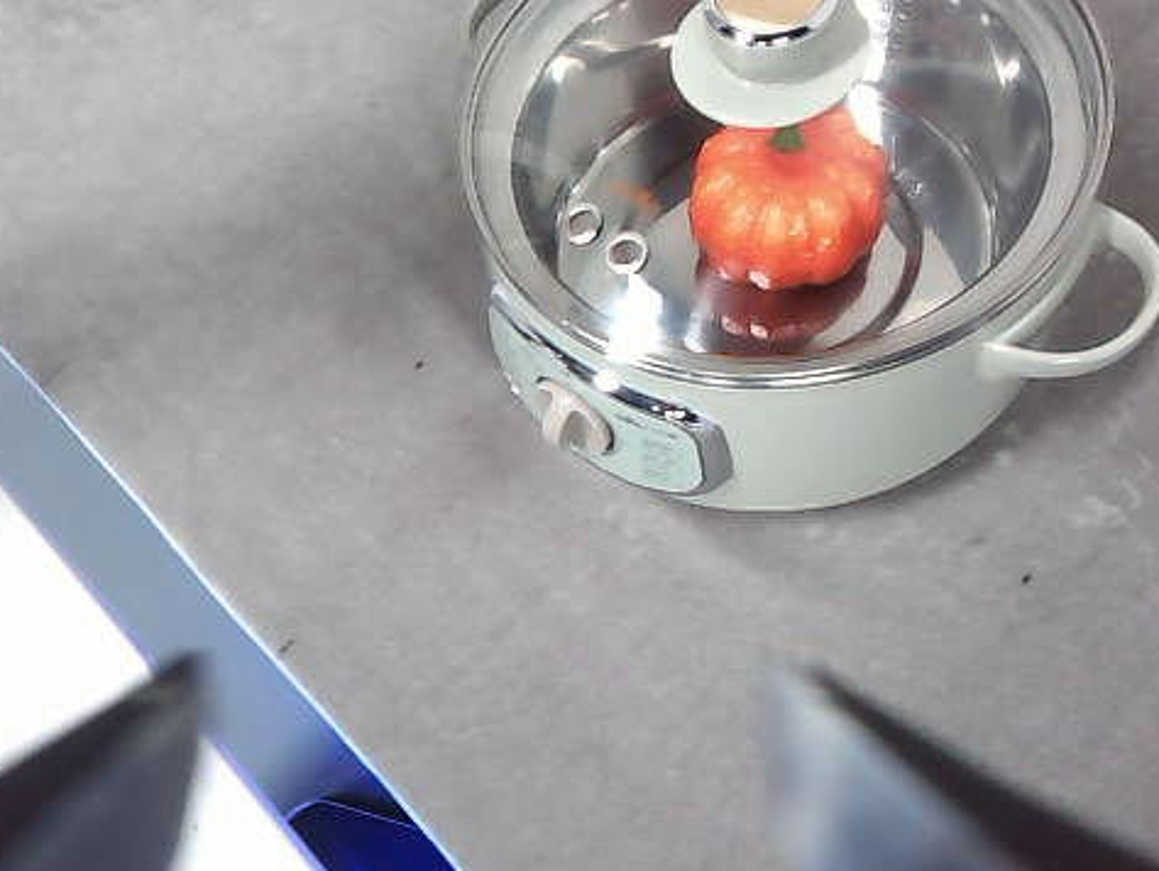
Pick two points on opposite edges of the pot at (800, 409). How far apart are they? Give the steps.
Actual size ≈ 23.4 cm
Edges: (487, 277), (1113, 98)
Apparent size = sqrt((1113 - 487)^2 + (277 - 98)^2) = 651 px
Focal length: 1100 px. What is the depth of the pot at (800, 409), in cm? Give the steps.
Distance from the camera = focal length * actual size / apparent size = 1100 * 23.4 / 651 = 39.5 cm
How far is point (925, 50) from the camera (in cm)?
46.6
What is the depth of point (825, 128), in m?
0.45
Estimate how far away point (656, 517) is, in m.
0.51
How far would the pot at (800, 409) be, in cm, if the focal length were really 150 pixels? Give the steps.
Distance from the camera = focal length * actual size / apparent size = 150 * 23.4 / 651 = 5.4 cm
